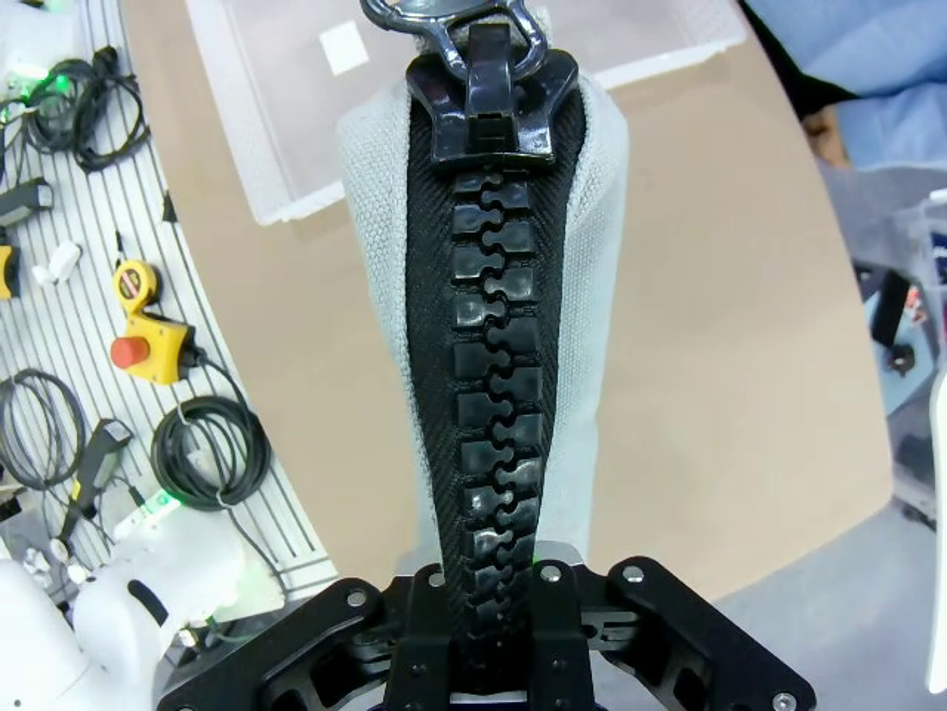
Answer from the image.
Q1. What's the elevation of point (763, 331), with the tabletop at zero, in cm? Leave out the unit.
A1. 0.0

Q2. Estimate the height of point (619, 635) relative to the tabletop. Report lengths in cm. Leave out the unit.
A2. 37.5

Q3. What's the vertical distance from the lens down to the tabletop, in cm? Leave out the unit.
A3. 46.6

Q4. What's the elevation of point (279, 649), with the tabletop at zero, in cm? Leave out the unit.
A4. 39.4

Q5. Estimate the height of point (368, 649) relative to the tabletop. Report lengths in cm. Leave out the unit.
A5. 38.3

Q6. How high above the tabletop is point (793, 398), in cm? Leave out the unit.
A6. 0.0

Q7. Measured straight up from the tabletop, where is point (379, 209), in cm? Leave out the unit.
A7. 36.7

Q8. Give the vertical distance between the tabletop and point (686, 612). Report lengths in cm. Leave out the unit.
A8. 38.2

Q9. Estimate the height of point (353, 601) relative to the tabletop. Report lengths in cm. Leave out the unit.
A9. 37.8

